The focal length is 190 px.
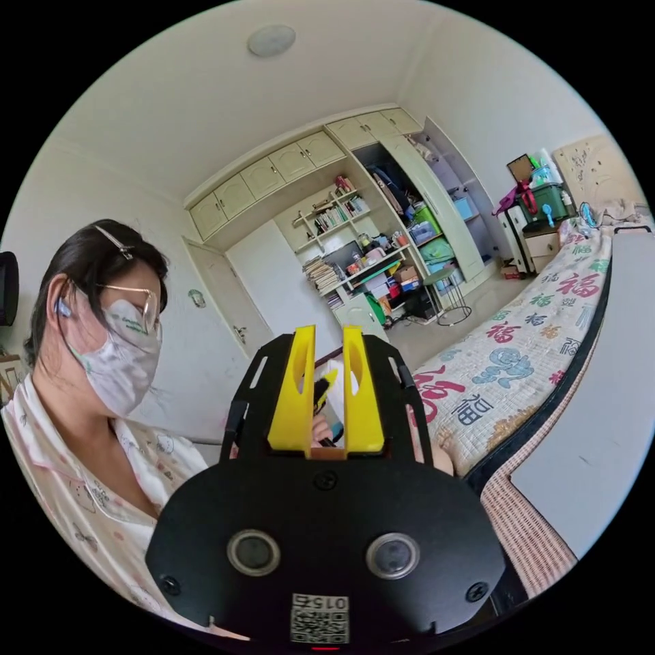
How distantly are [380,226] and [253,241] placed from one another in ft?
7.13

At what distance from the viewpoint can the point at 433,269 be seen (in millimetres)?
2401

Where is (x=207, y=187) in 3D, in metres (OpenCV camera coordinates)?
(-1.782, -2.154, 2.102)

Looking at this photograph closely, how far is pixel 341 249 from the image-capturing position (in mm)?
2788

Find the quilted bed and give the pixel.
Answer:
(519, 354)

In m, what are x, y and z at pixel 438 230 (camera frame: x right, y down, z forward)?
(1.590, -1.406, 2.232)

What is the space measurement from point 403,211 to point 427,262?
78.7 cm

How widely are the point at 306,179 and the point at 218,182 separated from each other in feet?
4.43

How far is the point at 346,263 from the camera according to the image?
2.75 meters

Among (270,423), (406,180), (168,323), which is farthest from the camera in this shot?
(406,180)

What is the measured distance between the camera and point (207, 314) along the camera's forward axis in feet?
6.02

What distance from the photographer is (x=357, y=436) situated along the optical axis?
6.1 centimetres

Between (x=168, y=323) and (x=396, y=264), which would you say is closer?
(x=168, y=323)

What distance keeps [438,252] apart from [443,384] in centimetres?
246.9

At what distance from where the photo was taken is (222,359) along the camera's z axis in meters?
1.72

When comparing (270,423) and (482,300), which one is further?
(482,300)

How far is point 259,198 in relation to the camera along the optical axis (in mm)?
2309

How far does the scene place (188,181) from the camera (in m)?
1.83
